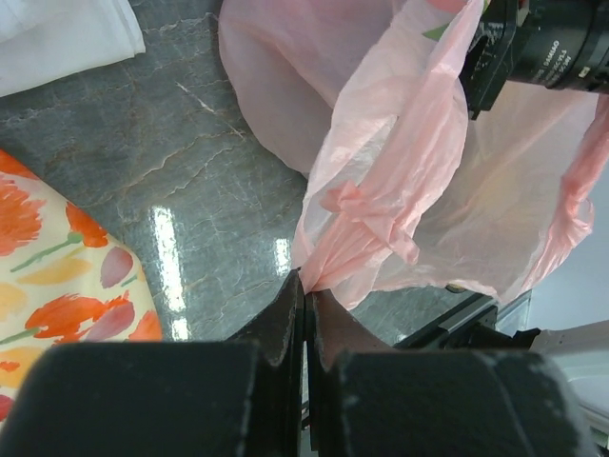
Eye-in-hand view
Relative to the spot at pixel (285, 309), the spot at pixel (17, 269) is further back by 9 centimeters.
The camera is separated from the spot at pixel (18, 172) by 18 centimeters.
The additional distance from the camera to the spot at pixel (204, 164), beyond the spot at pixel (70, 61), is 8 centimeters.
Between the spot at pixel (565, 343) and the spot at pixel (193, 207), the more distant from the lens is the spot at pixel (565, 343).
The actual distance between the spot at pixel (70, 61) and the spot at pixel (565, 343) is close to 61 centimeters.
